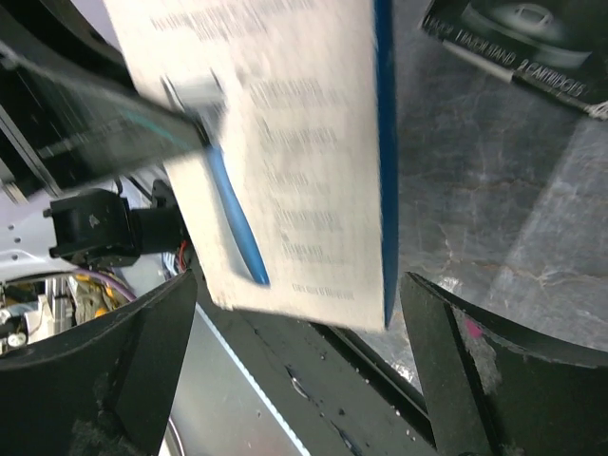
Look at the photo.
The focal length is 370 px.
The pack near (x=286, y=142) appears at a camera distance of 162 millimeters.
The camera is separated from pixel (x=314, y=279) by 198 millimeters.
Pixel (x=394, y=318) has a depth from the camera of 277 millimeters.
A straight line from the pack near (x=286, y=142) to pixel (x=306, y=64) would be 34 millimeters long.
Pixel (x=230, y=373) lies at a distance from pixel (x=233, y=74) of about 386 millimeters.
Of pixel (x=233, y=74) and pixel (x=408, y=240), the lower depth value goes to pixel (x=233, y=74).
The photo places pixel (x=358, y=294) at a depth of 193 millimeters.
